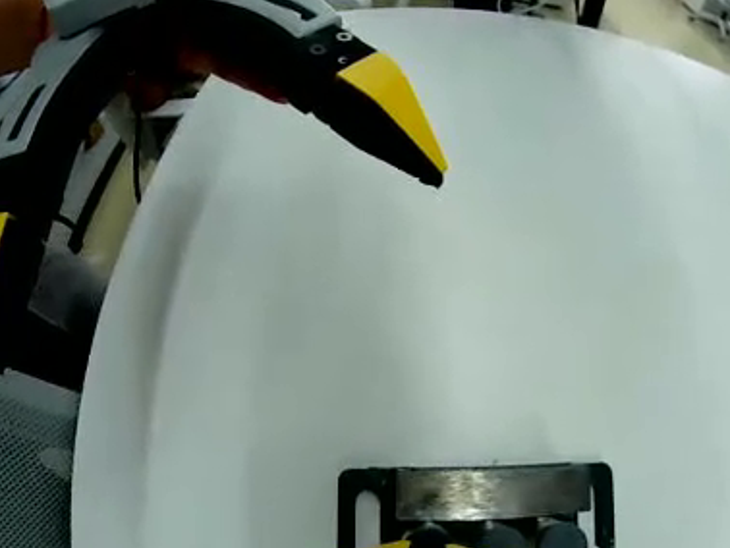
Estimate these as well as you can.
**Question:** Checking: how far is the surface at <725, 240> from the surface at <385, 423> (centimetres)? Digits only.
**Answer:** 29.7

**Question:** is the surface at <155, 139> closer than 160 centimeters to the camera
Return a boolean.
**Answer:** true

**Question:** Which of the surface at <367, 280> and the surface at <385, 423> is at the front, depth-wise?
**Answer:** surface at <385, 423>

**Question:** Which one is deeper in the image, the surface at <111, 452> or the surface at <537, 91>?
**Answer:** surface at <537, 91>

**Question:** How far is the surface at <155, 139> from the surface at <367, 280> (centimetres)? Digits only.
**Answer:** 85.8

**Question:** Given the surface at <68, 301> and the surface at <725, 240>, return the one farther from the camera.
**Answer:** surface at <68, 301>

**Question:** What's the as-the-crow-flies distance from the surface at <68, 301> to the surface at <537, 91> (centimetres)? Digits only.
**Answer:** 45.5

